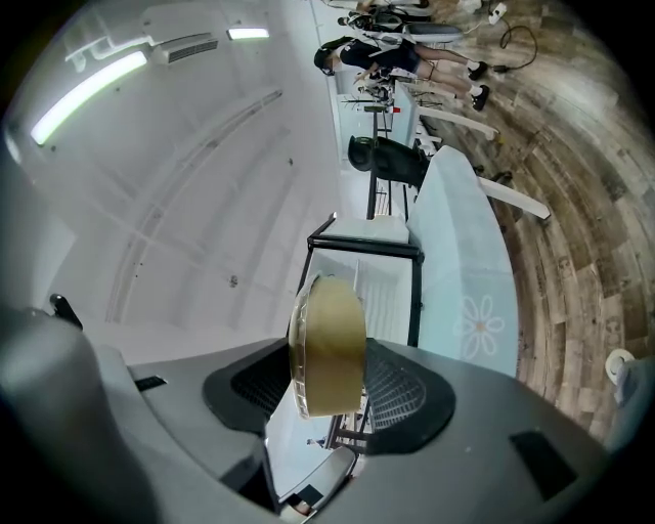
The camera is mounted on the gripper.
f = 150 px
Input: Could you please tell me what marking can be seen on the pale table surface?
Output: A white flower design
Input: Give an estimate of the distance between the spot at [328, 348] and the spot at [379, 281]. Measure in centimetres. Round it. Write numbers in words.
Output: Sixty-nine centimetres
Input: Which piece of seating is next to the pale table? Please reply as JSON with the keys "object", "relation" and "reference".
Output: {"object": "dark chair", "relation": "next to", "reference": "pale table"}
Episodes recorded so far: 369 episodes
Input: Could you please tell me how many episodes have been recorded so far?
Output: 369 episodes
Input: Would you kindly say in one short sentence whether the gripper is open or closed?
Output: The gripper is closed around a yellowish roll of tape.
